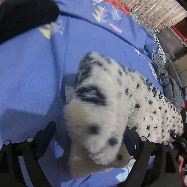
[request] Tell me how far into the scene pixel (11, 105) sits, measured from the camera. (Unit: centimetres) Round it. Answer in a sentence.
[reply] The distance from the camera to pixel (11, 105) is 9 cm.
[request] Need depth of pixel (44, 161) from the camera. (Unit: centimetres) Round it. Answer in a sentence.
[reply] Judging by eye, pixel (44, 161) is 9 cm from the camera.
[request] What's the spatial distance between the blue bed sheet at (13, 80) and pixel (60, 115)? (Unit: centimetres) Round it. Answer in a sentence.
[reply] A straight line from the blue bed sheet at (13, 80) to pixel (60, 115) would be 11 cm long.
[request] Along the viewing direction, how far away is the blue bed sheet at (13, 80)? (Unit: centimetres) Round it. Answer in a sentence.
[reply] The depth at the blue bed sheet at (13, 80) is 11 cm.
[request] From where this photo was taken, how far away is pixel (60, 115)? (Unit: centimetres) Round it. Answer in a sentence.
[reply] Measured from the camera, pixel (60, 115) is 13 cm away.
